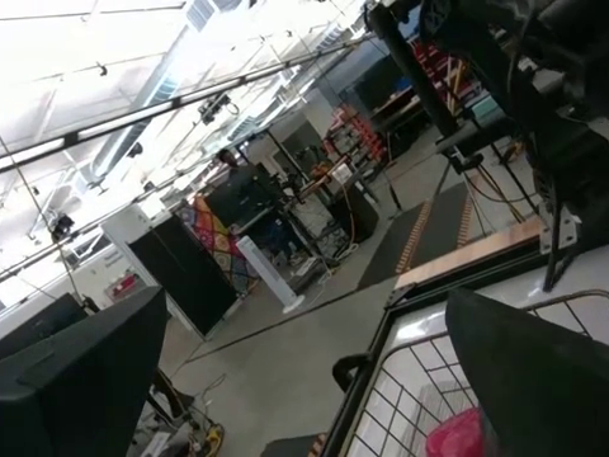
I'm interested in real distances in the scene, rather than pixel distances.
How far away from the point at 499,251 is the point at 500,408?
0.728m

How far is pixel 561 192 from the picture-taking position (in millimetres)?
572

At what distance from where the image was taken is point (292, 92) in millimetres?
4775

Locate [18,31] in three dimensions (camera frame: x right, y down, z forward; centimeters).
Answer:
(-204.4, -141.2, 276.2)

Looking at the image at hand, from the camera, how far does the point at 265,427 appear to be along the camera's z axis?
7.601 feet

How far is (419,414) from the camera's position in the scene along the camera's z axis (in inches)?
20.94

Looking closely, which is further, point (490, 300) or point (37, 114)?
point (37, 114)

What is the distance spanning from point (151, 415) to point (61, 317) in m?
0.958

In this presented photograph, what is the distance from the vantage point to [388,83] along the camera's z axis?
460.5cm

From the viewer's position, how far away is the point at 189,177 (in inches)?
181.86

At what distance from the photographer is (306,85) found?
4.768 m

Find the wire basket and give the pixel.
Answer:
(419,368)

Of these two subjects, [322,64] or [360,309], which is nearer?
[360,309]

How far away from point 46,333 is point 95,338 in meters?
3.132

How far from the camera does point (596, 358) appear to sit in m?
0.071

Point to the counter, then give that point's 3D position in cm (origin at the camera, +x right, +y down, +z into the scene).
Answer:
(471, 254), at (31.7, 5.0, 81.4)

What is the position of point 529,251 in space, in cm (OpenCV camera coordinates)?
(36.8, 3.9, 70.5)

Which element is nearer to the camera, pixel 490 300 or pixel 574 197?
pixel 490 300

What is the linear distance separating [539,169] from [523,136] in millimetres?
50
